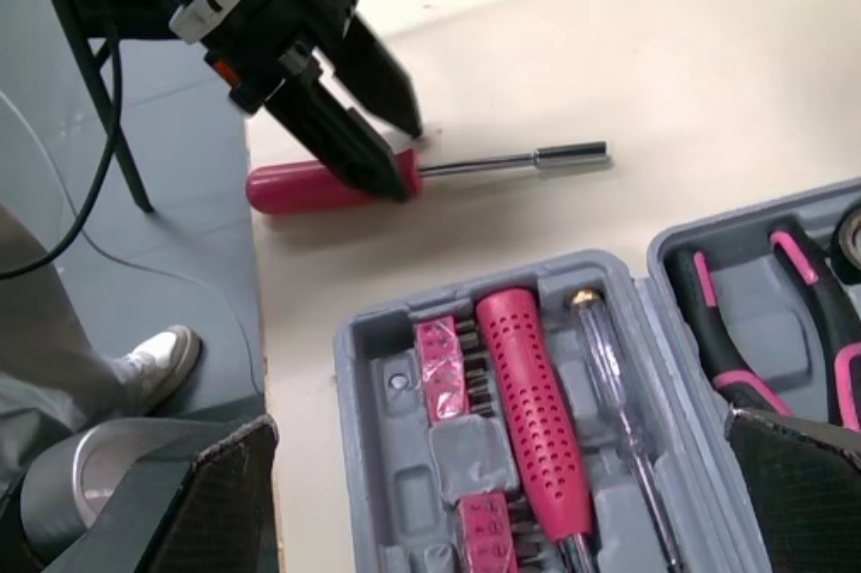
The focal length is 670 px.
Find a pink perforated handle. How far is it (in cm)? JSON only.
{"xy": [537, 418], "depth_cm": 23.8}
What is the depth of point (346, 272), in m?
0.307
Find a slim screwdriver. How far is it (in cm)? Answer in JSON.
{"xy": [292, 188], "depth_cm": 32.3}
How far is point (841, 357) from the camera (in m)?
0.226
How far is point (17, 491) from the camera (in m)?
0.354
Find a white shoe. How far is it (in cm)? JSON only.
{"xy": [159, 364], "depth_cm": 116.8}
